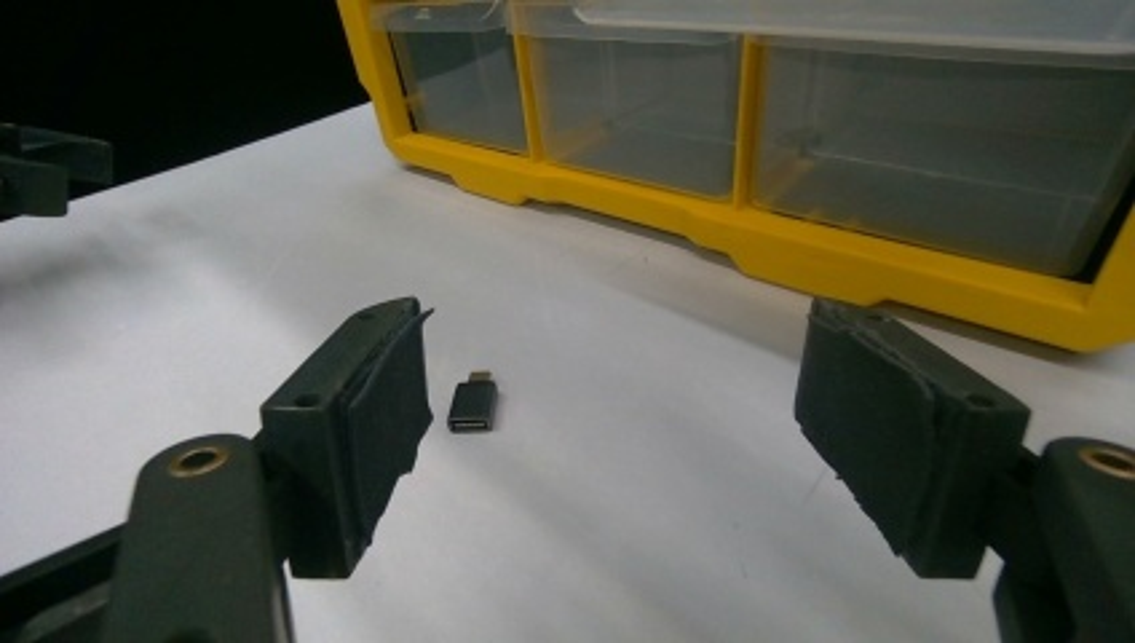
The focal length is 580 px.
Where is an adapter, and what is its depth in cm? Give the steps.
Location: (475, 403)
Edges: (453, 403), (496, 403)
Span in the image = 496 - 453 = 43 px
Physical span ≈ 1.5 cm
Distance from the camera = focal length · physical span / span in the image = 580 · 1.5 / 43 = 20.2 cm
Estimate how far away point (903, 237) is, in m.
0.212
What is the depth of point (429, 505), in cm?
17.5
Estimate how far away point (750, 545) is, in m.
0.153
